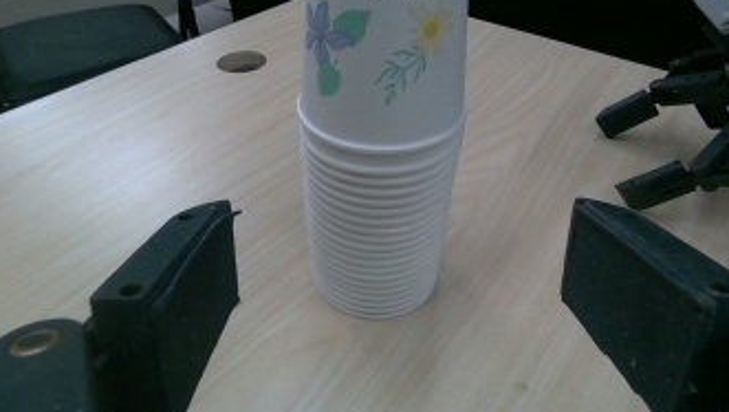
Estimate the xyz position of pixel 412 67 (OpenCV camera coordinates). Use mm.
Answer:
(17, -48, 166)

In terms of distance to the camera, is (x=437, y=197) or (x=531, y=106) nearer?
(x=437, y=197)

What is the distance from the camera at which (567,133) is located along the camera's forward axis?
38.9 cm

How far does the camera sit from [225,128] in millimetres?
385

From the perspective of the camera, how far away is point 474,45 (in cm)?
50.8

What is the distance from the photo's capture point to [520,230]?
12.05 inches

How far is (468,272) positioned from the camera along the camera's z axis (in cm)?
28.0

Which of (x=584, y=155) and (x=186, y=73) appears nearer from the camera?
(x=584, y=155)

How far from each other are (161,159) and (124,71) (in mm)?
164

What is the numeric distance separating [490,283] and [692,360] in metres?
0.210

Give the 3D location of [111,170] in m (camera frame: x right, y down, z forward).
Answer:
(-0.184, -0.026, 0.343)

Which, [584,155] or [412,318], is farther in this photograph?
[584,155]

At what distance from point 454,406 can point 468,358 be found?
0.087 ft

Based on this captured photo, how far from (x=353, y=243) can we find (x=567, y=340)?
0.408 feet

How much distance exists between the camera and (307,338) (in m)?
0.246

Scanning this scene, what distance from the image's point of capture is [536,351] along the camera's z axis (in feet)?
0.797

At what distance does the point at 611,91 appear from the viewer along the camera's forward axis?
441 mm
